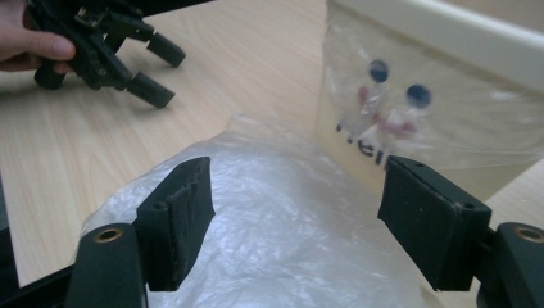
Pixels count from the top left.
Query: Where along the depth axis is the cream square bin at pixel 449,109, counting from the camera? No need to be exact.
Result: Its depth is about 0.14 m.
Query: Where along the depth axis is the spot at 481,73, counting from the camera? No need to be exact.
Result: Its depth is about 0.12 m.
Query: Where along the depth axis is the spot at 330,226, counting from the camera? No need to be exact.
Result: Its depth is about 0.21 m.
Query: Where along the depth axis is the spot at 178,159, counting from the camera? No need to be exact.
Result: Its depth is about 0.25 m.
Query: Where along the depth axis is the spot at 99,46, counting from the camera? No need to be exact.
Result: Its depth is about 0.24 m.
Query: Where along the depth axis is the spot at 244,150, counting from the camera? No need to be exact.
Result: Its depth is about 0.26 m.
